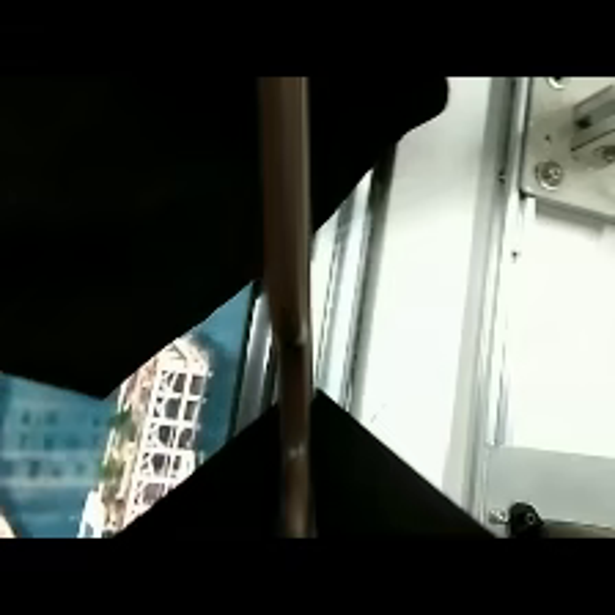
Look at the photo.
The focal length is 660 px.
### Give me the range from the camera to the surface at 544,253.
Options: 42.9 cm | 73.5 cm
42.9 cm

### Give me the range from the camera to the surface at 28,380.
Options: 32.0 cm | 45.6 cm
32.0 cm

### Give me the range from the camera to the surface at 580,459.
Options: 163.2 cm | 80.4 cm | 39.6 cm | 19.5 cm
39.6 cm

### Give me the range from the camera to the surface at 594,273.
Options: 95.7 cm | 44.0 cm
44.0 cm

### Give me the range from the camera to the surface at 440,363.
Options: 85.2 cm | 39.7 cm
39.7 cm

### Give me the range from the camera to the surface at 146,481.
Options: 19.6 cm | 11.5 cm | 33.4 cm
33.4 cm

